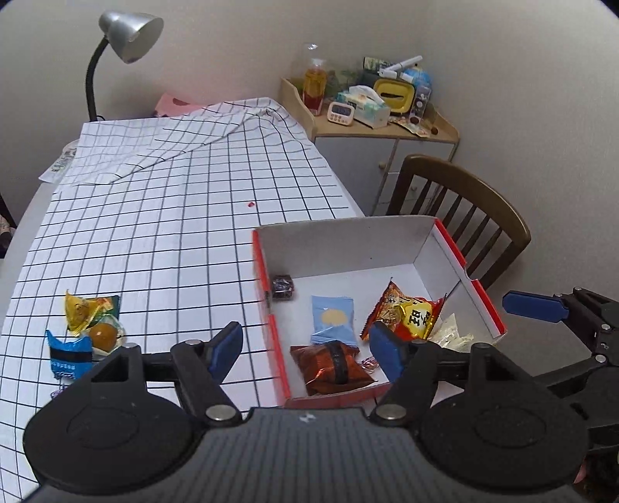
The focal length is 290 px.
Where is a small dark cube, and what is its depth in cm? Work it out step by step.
Position in the image: (283, 287)
Edge pixels: (282, 275), (282, 300)
Apparent span = 300 - 275 = 25 px
Physical span: about 3.6 cm
Distance = focal length * physical span / apparent span = 290 * 3.6 / 25 = 41.8 cm
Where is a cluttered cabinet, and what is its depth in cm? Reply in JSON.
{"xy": [387, 131], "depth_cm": 83.6}
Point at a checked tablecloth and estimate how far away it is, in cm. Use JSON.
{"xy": [174, 231], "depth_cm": 46.9}
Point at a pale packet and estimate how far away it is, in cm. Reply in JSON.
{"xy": [450, 332], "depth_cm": 34.5}
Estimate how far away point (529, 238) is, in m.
0.622
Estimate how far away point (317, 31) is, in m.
0.776
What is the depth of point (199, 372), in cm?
7.7
